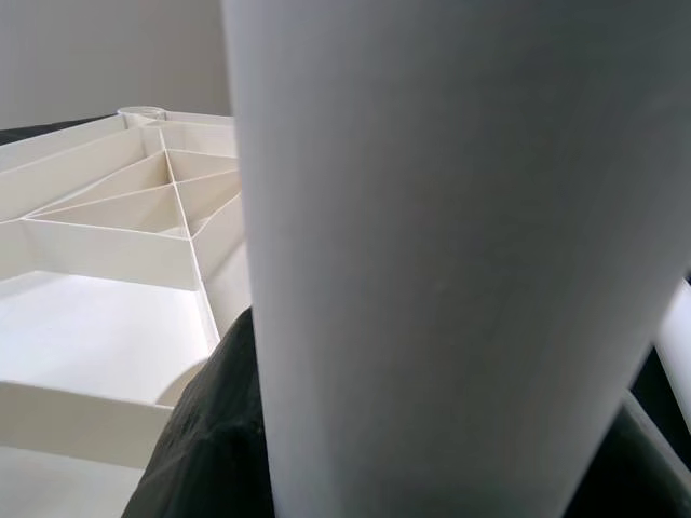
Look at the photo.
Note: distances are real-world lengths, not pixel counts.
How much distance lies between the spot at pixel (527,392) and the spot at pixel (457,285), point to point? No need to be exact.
My estimate is 2 cm.
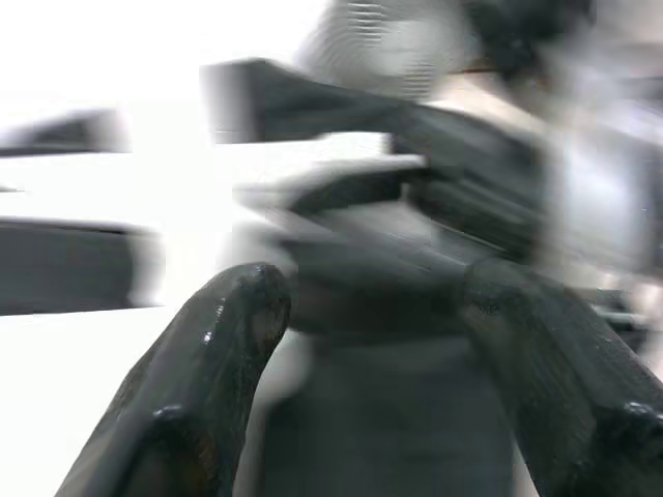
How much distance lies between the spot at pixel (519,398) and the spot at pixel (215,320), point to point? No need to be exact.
My estimate is 5 cm.
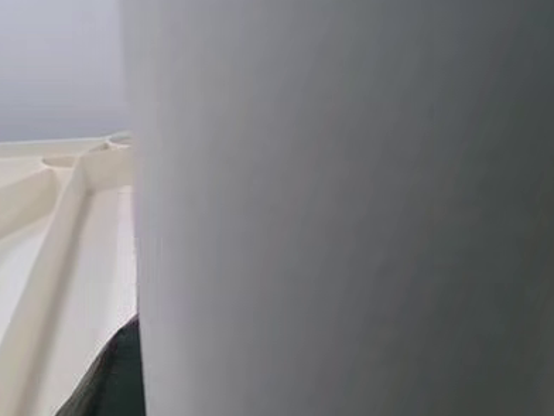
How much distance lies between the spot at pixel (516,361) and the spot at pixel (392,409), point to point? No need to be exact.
My estimate is 1 cm.
